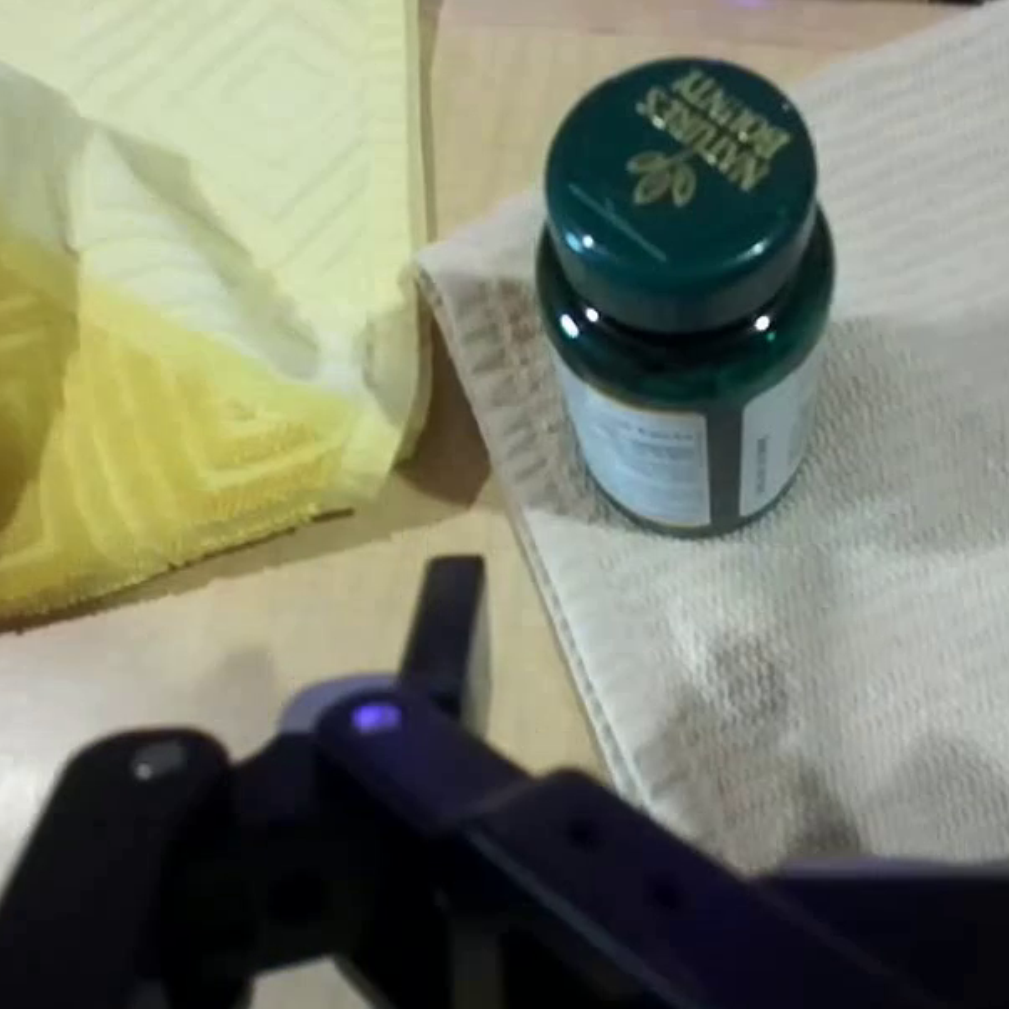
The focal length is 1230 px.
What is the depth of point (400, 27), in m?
0.322
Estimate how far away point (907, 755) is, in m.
0.251
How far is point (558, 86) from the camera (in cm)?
32.3
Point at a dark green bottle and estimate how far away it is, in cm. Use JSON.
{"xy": [690, 246], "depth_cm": 17.0}
